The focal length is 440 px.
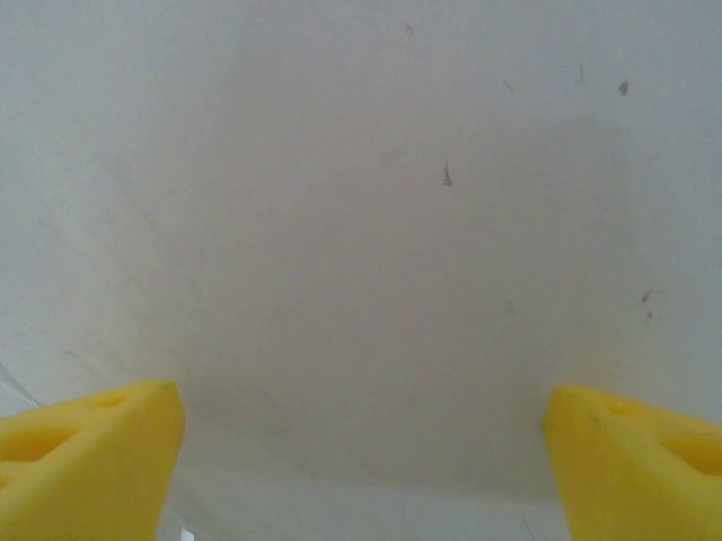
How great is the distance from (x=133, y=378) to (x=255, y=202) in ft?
0.159

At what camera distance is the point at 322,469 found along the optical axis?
97mm

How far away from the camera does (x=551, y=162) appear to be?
0.289 ft

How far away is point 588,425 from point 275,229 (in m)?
0.070

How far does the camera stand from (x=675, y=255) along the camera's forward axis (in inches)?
3.47

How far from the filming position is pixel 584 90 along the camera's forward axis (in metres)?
0.087

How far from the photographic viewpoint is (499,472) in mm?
94

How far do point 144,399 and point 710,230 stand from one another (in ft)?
0.375

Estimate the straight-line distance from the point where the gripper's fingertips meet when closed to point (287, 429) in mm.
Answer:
18

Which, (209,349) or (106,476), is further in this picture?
(209,349)

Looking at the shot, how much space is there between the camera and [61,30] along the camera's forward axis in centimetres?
9.3

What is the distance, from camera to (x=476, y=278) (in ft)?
0.299

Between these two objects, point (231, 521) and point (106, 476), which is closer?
point (106, 476)

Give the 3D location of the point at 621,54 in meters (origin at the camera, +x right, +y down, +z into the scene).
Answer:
(0.051, -0.042, 0.086)

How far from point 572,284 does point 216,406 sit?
8.1cm

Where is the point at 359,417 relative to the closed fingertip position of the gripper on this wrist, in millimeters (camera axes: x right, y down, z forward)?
(-1, 3, 0)

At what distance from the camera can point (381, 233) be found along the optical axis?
92mm

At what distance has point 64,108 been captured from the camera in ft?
0.309

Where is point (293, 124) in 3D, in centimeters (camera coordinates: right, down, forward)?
(-1.4, -3.0, 9.1)

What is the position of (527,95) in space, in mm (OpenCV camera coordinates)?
(33, -35, 87)

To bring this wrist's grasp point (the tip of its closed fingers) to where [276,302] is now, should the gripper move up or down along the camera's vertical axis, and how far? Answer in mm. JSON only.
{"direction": "up", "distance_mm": 22}

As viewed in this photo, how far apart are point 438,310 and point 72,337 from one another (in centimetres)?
8.2

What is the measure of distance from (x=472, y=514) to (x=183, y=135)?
0.103 meters

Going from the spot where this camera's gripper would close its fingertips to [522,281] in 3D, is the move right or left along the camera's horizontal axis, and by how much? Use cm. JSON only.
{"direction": "right", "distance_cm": 3.3}

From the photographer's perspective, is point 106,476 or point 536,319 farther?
point 536,319
